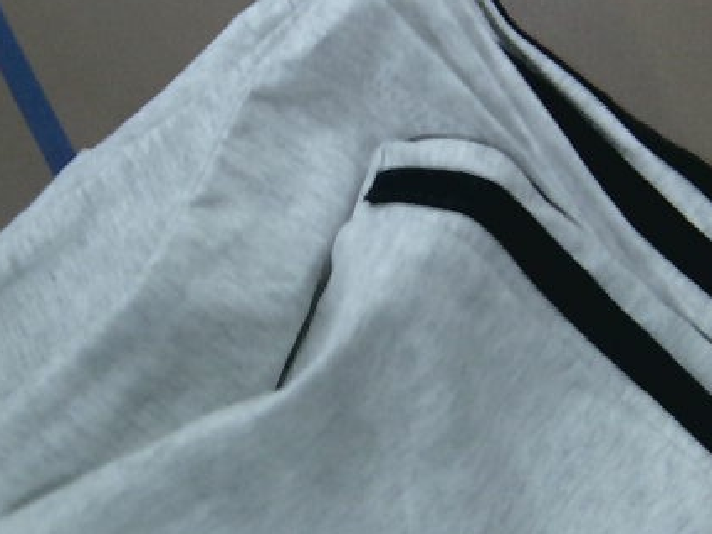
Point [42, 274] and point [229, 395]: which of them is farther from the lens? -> Point [42, 274].
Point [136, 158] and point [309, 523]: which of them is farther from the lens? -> Point [136, 158].
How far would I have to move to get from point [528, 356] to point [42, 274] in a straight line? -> 5.8in.
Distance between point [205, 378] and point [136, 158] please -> 2.9in.
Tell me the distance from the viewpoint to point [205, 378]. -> 8.2in.
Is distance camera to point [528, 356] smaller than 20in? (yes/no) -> Yes.
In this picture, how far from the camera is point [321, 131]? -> 8.5in.
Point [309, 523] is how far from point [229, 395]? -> 1.5in.
